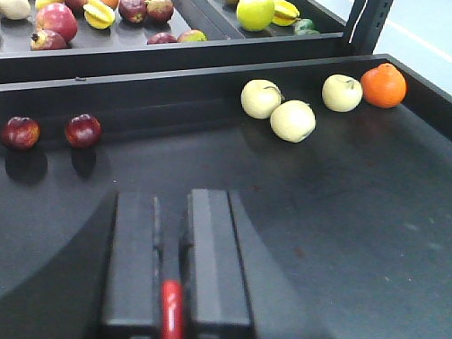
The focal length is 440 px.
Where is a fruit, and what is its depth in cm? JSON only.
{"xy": [384, 84], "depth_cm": 95.4}
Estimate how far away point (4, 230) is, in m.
0.63
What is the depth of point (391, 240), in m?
0.68
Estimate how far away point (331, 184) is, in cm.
77.5
